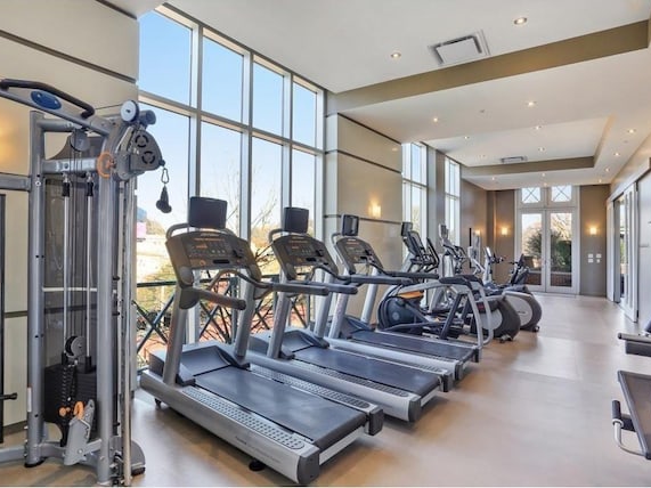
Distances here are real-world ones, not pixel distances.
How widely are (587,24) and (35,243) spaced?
5.35 m

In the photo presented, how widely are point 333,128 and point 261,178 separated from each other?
1767mm

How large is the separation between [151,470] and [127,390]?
2.07ft

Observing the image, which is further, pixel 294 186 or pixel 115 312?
pixel 294 186

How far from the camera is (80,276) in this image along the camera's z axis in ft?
8.43

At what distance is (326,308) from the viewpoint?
462cm

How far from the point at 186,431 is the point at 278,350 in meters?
1.22

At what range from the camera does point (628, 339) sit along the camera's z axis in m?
2.13

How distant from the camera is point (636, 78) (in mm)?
4604

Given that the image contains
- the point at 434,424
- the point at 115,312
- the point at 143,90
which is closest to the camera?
the point at 115,312

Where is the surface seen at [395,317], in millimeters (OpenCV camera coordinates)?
(1057, 1115, 5871)

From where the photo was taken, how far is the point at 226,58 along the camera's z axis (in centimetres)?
490

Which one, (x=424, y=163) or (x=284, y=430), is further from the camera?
(x=424, y=163)

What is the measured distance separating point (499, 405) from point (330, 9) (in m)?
4.10

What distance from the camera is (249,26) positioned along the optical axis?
14.2 feet

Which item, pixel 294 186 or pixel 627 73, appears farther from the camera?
pixel 294 186

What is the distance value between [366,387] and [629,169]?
880 cm

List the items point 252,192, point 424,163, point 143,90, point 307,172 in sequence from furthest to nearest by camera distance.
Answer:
1. point 424,163
2. point 307,172
3. point 252,192
4. point 143,90

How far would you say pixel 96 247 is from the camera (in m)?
2.57

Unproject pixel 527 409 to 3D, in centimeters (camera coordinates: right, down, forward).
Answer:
(174, 143, 332)

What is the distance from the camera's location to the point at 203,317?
196 inches

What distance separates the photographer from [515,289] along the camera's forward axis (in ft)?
24.7

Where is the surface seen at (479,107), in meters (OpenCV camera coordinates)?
(2.33, -2.06, 5.84)
